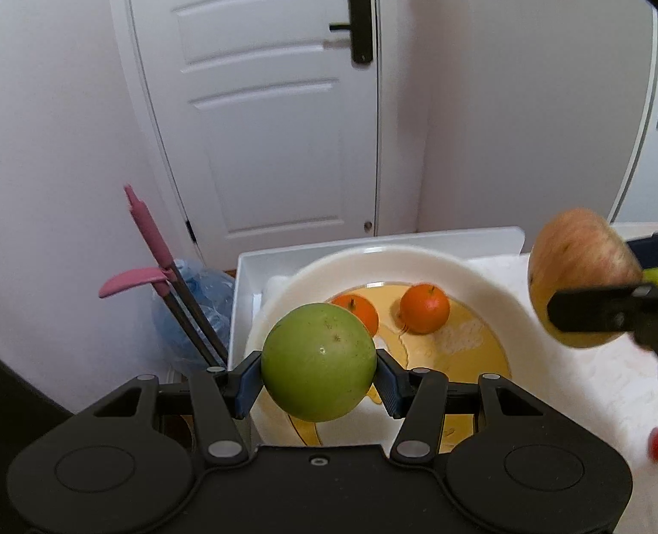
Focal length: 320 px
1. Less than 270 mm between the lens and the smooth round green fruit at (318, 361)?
Yes.
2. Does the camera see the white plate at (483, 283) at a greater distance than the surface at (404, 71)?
No.
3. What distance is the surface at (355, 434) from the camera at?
17.7 cm.
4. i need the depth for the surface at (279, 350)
12.2 cm.
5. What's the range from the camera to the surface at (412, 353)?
22.0 cm.
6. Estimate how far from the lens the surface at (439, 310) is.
22.0 cm.
